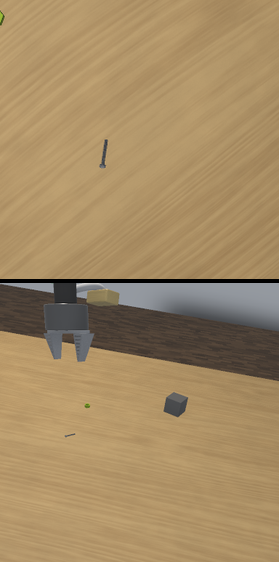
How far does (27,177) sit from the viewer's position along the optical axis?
10.99 inches

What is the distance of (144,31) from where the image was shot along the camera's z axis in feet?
0.876

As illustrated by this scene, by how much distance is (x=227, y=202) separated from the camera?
31.4cm

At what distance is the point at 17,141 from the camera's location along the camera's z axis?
271mm

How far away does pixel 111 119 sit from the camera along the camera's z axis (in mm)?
279

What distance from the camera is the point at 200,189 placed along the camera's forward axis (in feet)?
1.006

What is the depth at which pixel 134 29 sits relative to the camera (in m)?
0.265

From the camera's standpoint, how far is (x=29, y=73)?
0.261 m

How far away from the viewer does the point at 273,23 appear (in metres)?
0.281
